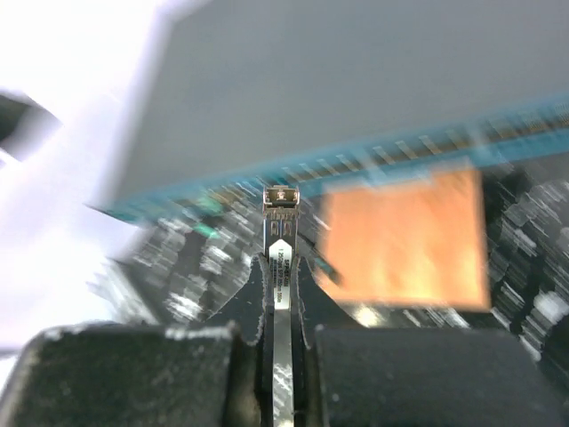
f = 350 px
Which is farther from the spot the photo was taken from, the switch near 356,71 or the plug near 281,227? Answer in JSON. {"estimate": "switch"}
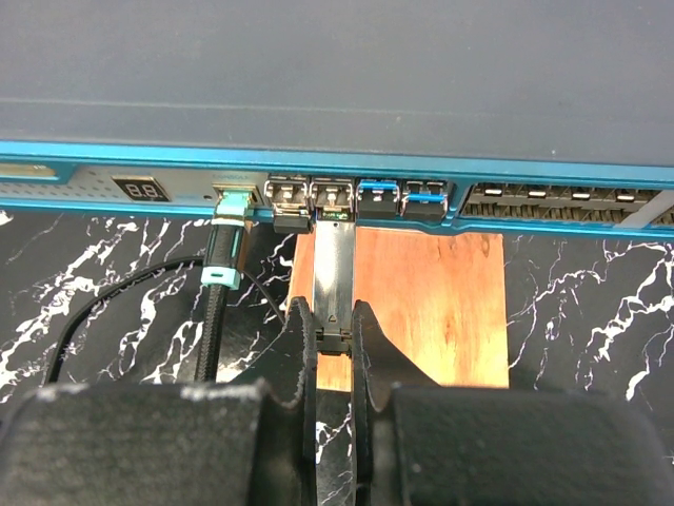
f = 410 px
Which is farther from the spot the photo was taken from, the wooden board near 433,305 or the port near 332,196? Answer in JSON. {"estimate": "wooden board"}
